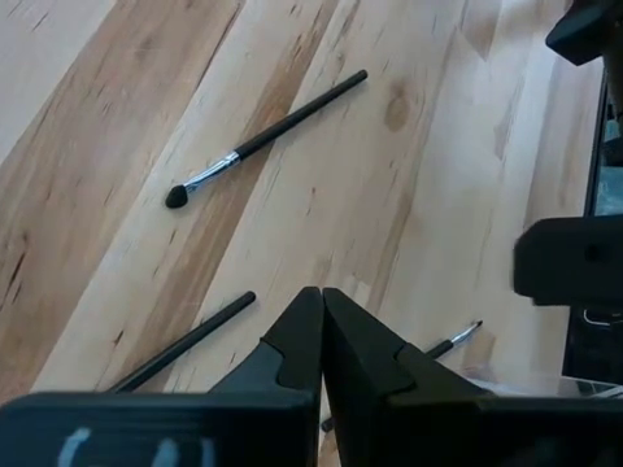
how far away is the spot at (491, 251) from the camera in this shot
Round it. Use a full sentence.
From the viewpoint of this photo, the spot at (491, 251) is 31 centimeters away.
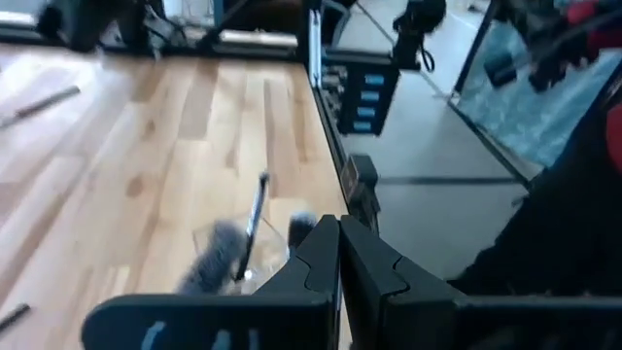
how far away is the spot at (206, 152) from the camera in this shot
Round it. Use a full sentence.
From the viewpoint of this photo, the spot at (206, 152) is 44 centimeters away.
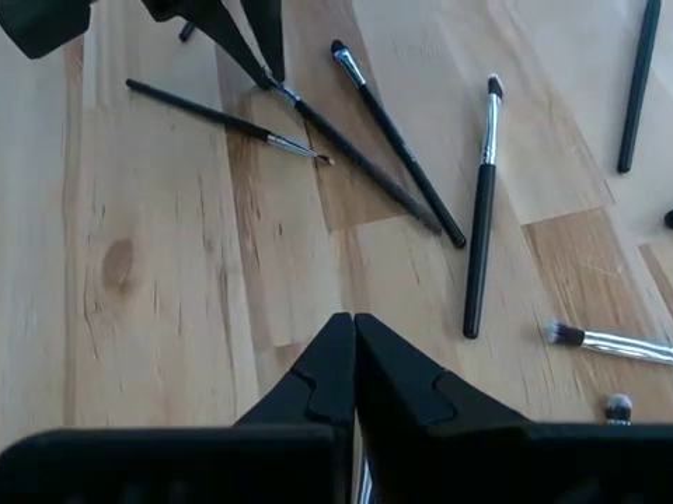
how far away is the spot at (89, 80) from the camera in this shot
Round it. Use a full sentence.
From the viewpoint of this photo, the spot at (89, 80) is 28 centimeters away.
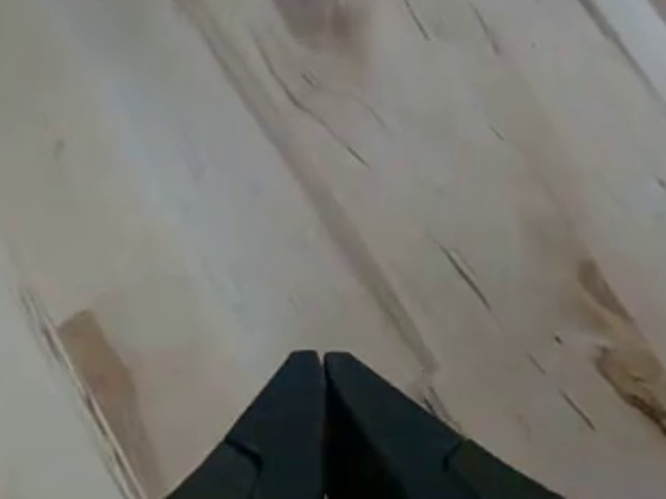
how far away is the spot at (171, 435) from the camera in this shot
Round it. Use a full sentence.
From the viewpoint of this photo, the spot at (171, 435) is 19 centimeters away.
